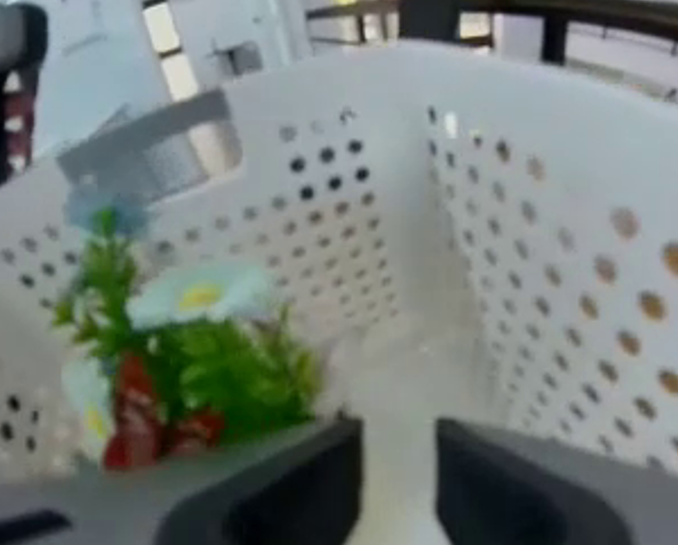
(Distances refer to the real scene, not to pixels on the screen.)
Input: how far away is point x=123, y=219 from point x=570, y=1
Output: The estimated distance from point x=123, y=219 to point x=570, y=1 is 960 mm.
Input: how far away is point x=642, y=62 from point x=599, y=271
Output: The estimated distance from point x=642, y=62 to point x=599, y=271 is 7098 mm.
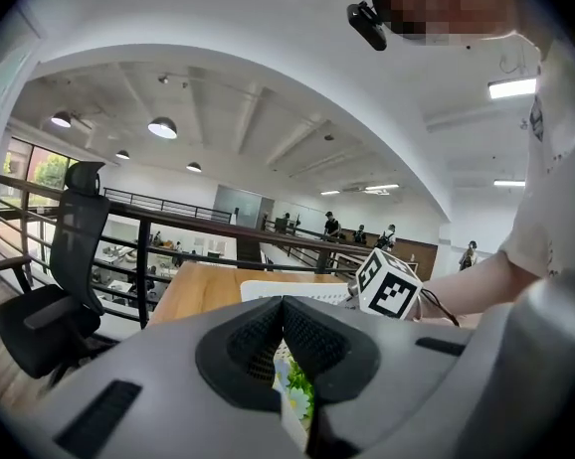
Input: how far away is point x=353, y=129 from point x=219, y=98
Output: The estimated distance from point x=353, y=129 to point x=219, y=98 is 3494 mm.
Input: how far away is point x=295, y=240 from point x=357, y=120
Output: The estimated distance from point x=295, y=240 to point x=357, y=120 is 1216 mm.
